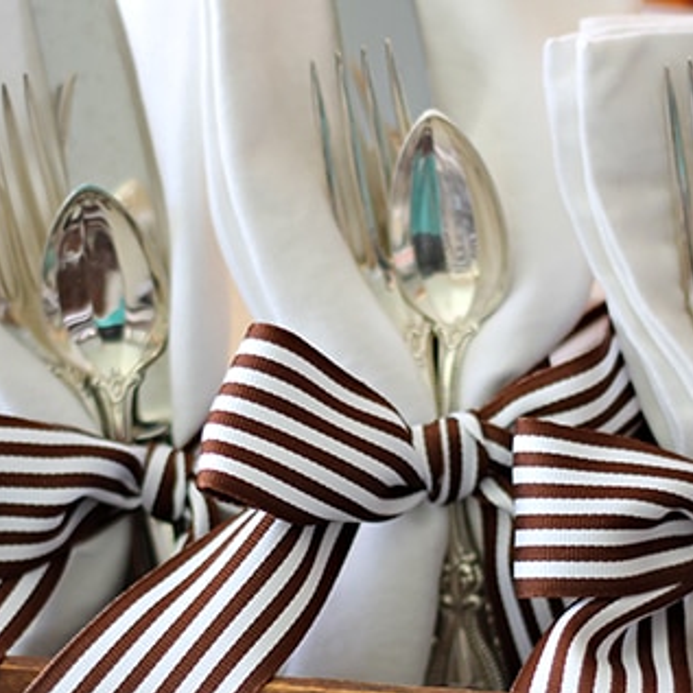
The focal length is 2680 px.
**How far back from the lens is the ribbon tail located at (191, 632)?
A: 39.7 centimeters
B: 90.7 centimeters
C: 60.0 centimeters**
C

